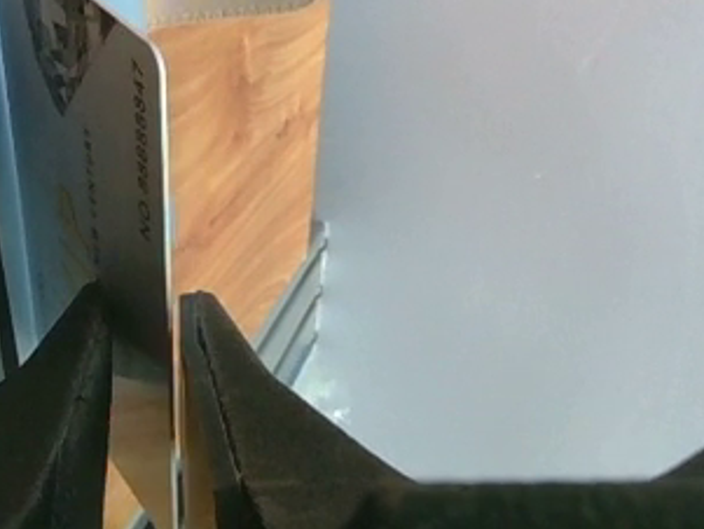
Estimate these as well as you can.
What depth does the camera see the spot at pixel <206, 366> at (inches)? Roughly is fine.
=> 4
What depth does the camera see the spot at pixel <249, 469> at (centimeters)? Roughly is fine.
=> 8
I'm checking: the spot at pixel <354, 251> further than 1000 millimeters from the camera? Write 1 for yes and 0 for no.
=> 0
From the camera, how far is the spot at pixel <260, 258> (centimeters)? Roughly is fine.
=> 42
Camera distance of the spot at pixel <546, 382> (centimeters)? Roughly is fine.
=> 61
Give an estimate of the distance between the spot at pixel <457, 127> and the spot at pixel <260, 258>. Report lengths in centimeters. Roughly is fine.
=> 19
